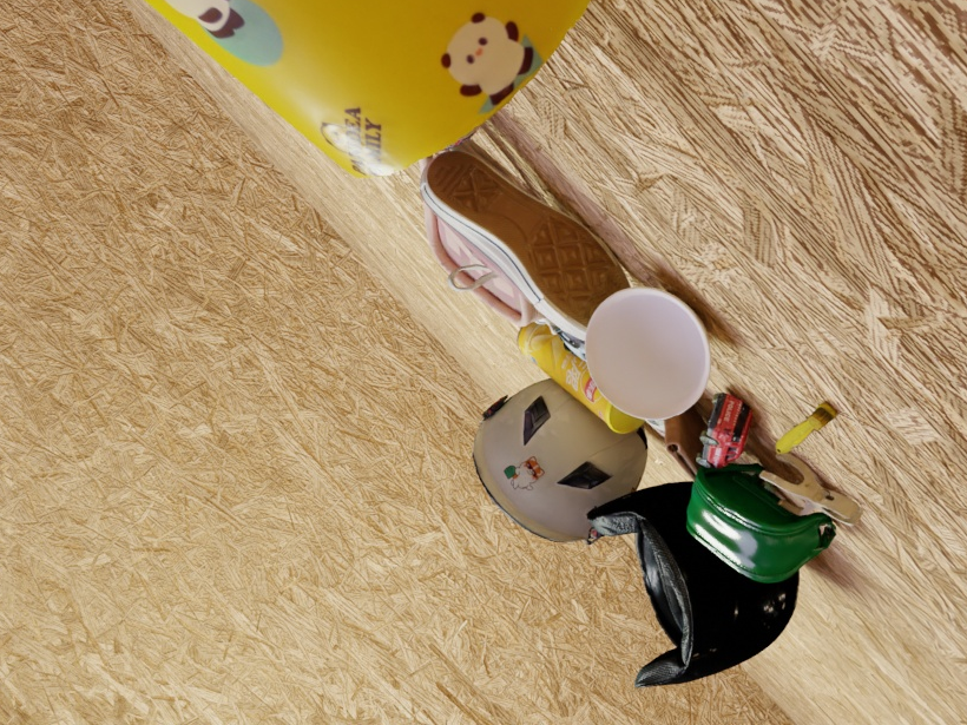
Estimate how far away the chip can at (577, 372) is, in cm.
137.2
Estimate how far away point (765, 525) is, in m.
1.067
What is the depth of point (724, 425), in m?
1.046
